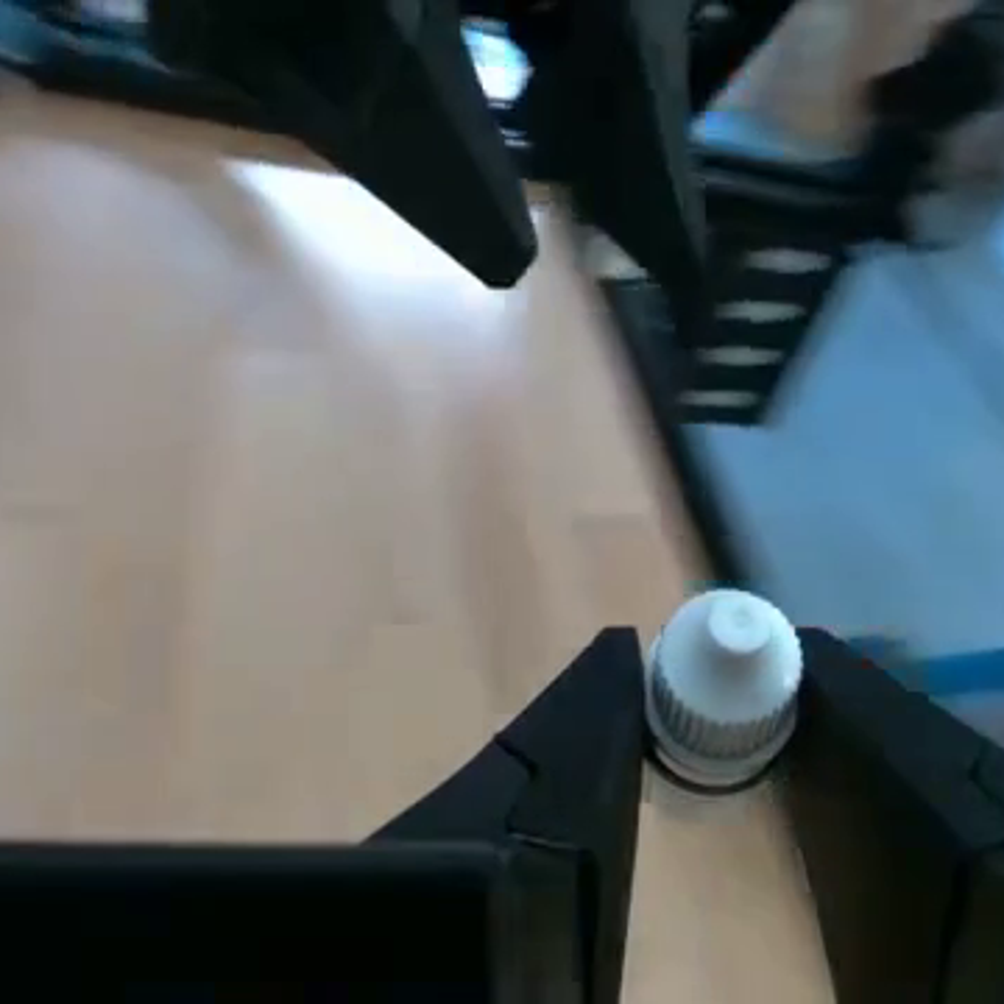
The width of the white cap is 1.5 cm.
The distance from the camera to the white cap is 8.6 cm.
